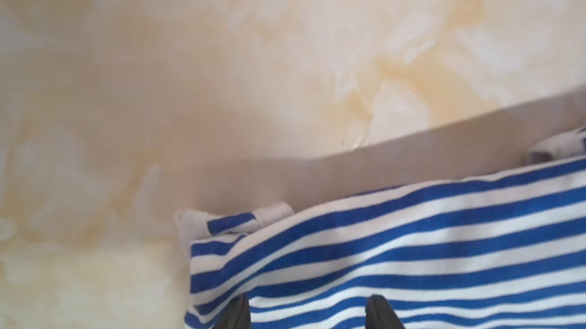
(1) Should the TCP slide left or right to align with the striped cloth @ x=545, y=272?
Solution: right
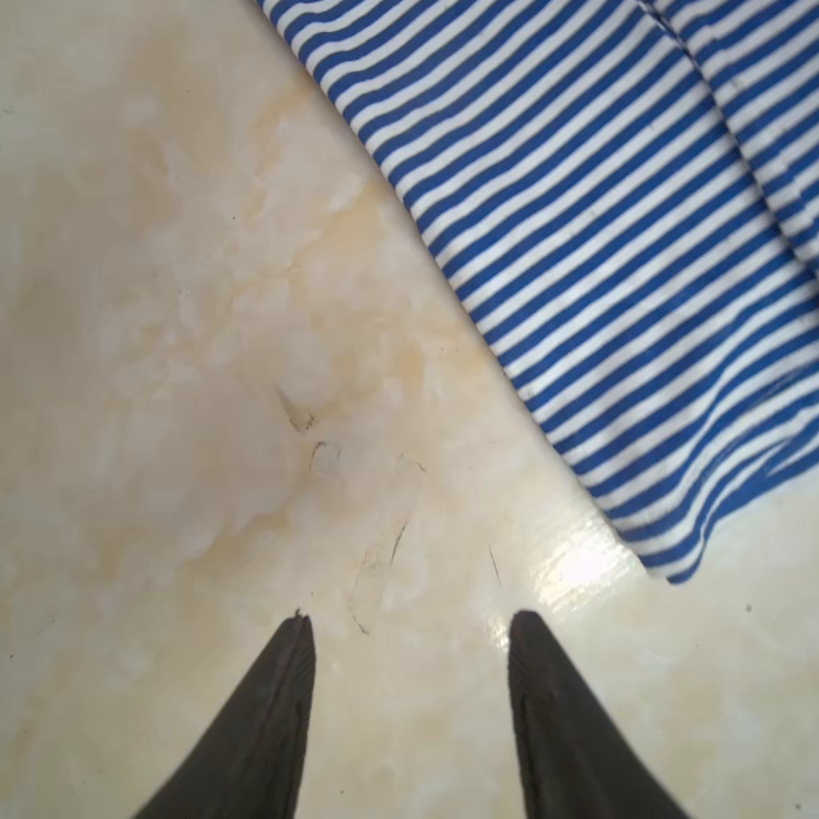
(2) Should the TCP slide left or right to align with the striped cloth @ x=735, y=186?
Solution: right
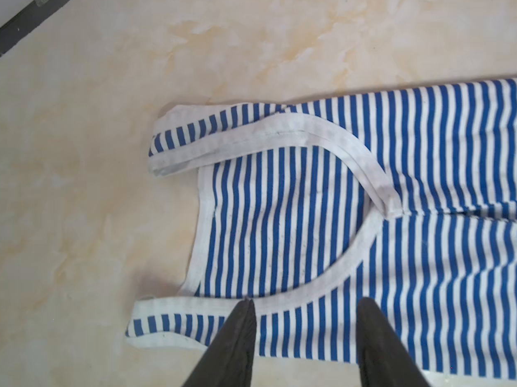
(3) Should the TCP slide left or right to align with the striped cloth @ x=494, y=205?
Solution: right
